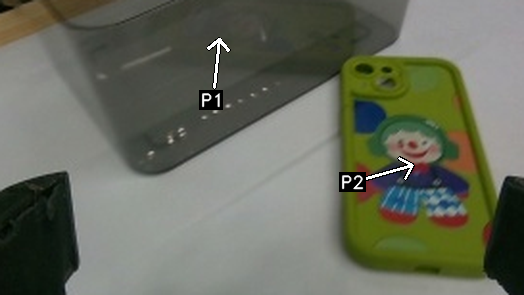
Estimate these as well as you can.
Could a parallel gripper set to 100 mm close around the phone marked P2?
yes
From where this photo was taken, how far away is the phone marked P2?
223 mm
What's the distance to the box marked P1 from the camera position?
204 mm
